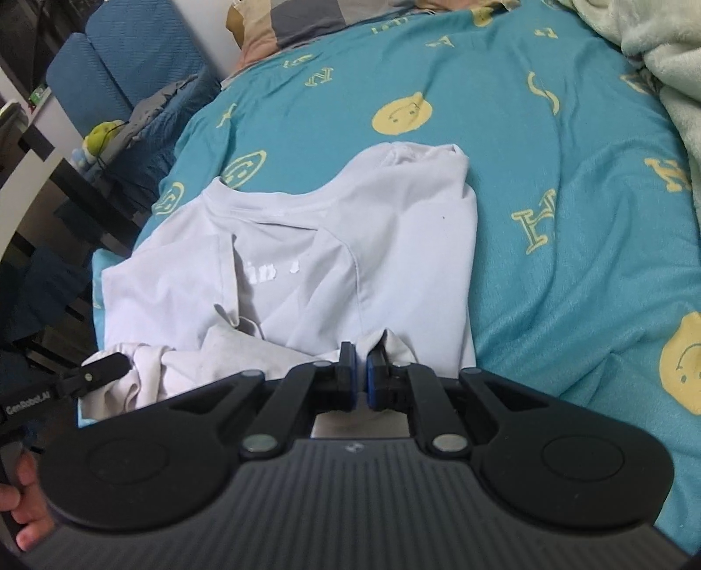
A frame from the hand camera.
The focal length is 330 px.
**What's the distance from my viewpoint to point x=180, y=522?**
Approximately 3.2 centimetres.

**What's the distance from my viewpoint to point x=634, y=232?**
Approximately 18.5 centimetres.

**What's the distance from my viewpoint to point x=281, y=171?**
Approximately 33.7 centimetres.

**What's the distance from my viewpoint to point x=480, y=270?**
Approximately 20.1 centimetres.

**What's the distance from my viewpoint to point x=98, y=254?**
Approximately 37.9 centimetres.

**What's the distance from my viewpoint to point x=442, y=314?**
Approximately 16.2 centimetres.

